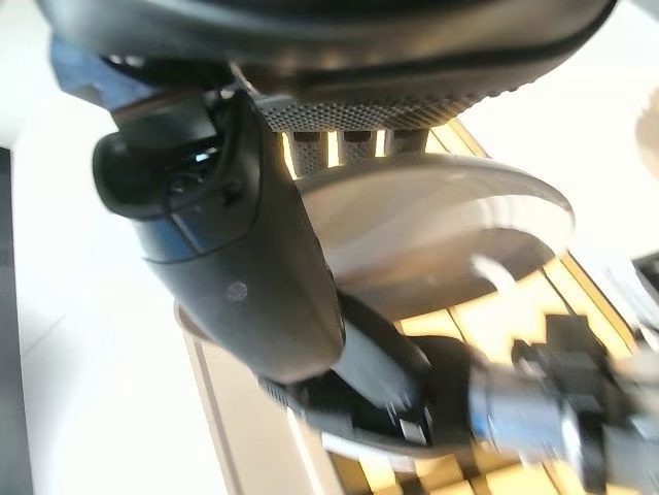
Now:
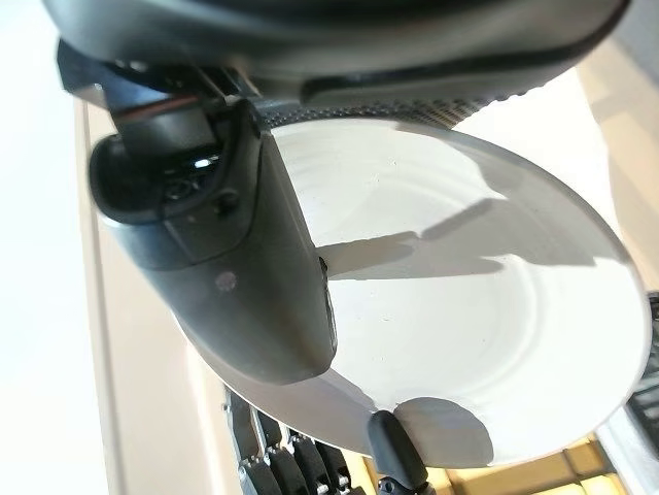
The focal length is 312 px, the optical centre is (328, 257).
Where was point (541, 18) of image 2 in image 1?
on the gripper
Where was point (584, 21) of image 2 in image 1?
on the gripper
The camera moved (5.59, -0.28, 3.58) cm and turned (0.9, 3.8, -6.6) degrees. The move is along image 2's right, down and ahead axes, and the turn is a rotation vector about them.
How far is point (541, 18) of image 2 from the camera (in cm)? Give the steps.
Match in image 1: it moves with the camera, so can't triangulate
Estimated depth ≈ 4.2 cm
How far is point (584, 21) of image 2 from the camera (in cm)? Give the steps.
Match in image 1: it moves with the camera, so can't triangulate
Estimated depth ≈ 4.4 cm
